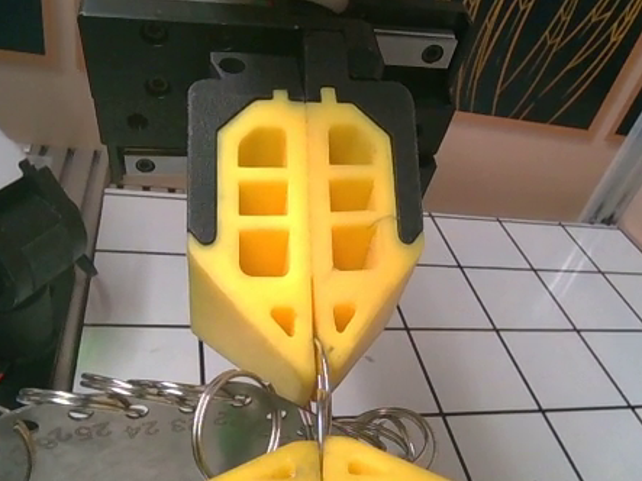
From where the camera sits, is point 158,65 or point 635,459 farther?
point 635,459

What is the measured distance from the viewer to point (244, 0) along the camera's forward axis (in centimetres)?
15.5

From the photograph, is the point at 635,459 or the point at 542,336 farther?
the point at 542,336

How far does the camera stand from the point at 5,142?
35.7 centimetres

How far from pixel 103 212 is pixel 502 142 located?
52.7 centimetres

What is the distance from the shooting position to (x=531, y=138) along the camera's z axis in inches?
31.50

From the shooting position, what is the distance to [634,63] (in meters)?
0.759

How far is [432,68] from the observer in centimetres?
16.5

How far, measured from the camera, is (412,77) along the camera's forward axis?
16.7 cm

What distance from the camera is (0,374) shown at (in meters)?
0.403

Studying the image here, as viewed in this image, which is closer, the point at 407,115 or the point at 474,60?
the point at 407,115

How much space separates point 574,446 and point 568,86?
1.574 ft

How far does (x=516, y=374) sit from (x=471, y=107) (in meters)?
0.366

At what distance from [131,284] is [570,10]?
0.598 metres

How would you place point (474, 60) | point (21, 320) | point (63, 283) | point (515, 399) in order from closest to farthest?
1. point (21, 320)
2. point (63, 283)
3. point (515, 399)
4. point (474, 60)

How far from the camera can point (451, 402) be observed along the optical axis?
49.9 centimetres

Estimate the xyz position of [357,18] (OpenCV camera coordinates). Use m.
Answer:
(0.010, -0.061, 0.158)

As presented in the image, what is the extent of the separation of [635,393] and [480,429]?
19.2 centimetres

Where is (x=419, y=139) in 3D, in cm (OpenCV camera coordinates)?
(3.0, -3.1, 17.7)

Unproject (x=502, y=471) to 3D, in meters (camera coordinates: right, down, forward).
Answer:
(0.145, 0.185, 0.452)

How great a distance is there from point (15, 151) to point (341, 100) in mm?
305

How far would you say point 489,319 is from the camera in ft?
1.979

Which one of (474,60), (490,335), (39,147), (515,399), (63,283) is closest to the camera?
(63,283)
